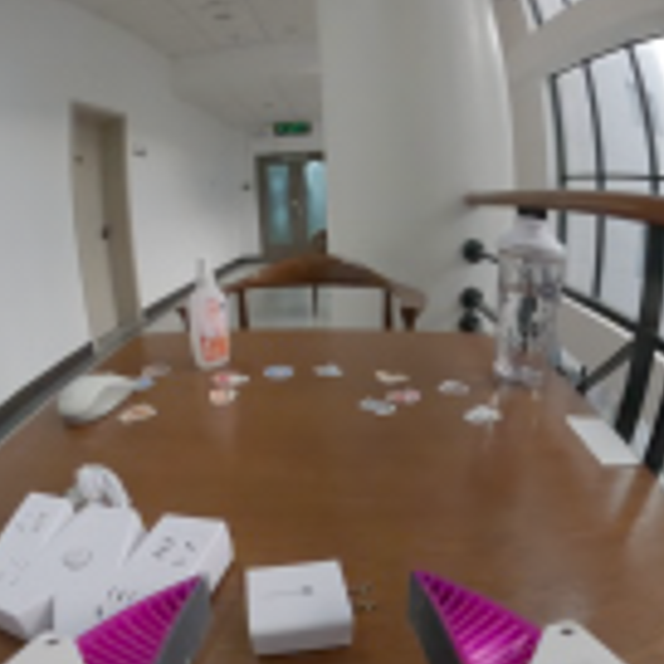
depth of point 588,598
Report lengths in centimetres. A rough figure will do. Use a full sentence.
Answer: From where the picture was taken, point 588,598 is about 18 cm away.
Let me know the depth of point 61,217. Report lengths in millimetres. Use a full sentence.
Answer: Point 61,217 has a depth from the camera of 2467 mm.
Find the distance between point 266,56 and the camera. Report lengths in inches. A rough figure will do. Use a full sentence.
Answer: The distance between the lens and point 266,56 is 167 in.
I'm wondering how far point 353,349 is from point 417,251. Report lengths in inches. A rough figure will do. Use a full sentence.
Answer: Between point 417,251 and point 353,349, the distance is 40 in.
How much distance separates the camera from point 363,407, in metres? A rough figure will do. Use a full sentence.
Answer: Measured from the camera, point 363,407 is 0.44 m away.
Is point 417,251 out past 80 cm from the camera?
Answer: yes
